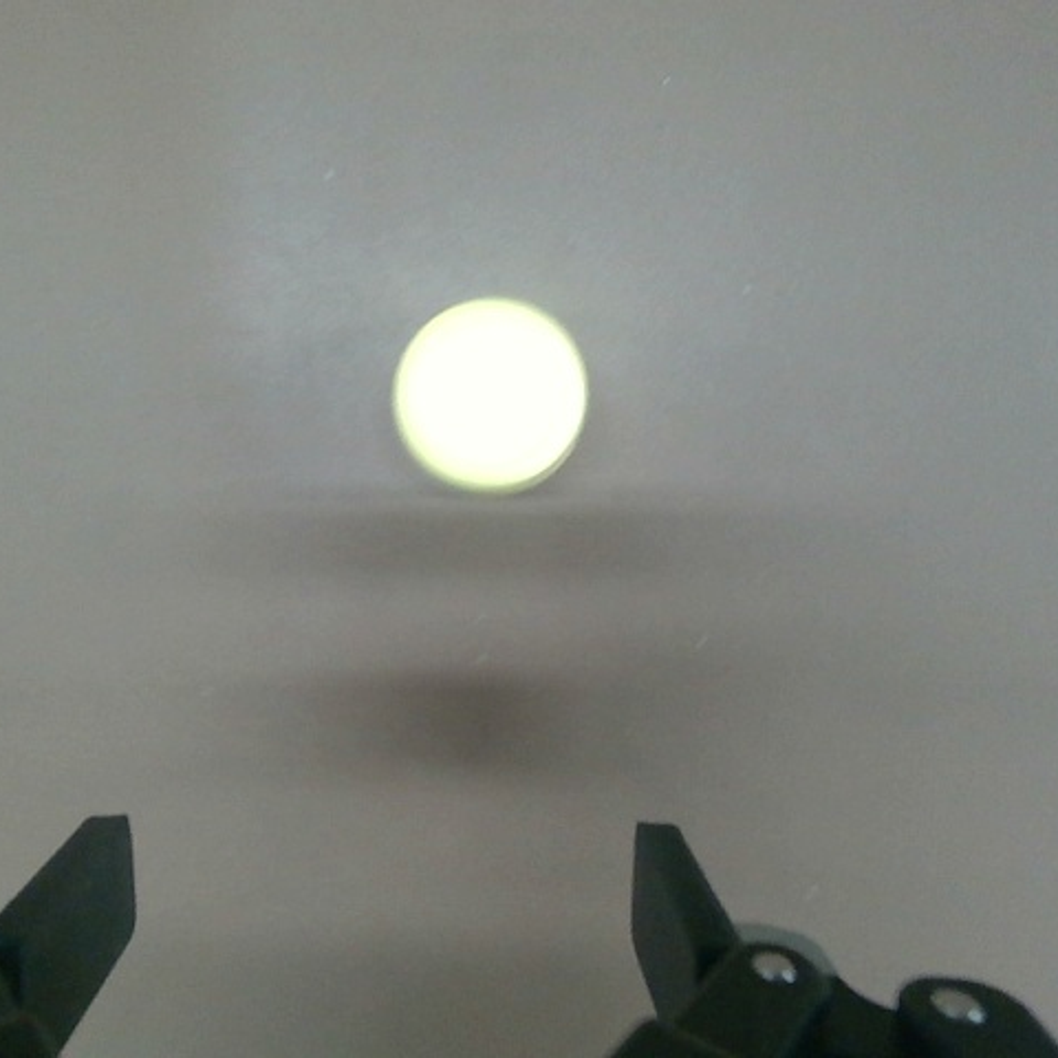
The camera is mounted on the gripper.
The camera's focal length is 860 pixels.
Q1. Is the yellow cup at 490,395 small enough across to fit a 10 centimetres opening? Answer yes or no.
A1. yes

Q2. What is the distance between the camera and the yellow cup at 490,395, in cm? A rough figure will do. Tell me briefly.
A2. It's about 25 centimetres away.

